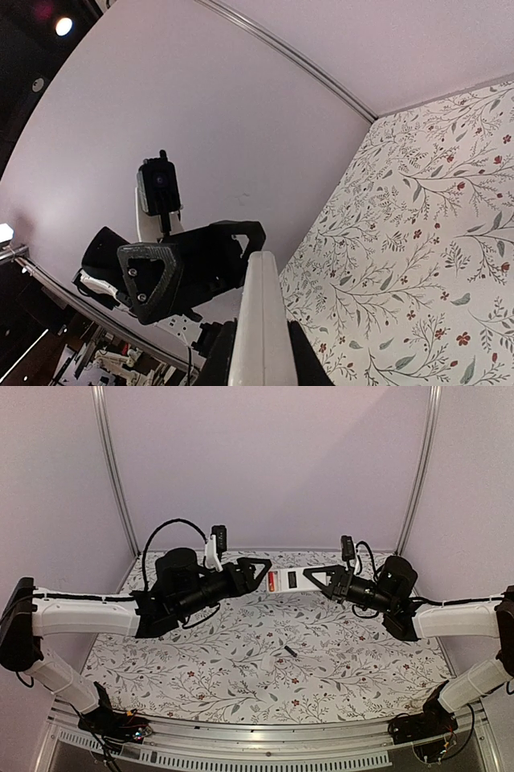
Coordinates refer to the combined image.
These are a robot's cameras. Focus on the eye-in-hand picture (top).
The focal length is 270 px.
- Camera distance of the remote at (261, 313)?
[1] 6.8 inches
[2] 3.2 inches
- [2]
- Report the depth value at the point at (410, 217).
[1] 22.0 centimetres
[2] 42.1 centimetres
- [2]
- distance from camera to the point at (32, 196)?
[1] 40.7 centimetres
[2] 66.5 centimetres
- [2]
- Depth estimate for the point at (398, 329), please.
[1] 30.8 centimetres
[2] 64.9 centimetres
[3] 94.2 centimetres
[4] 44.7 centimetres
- [1]
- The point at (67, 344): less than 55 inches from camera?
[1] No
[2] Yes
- [1]
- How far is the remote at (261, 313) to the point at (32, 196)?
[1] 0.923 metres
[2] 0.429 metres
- [1]
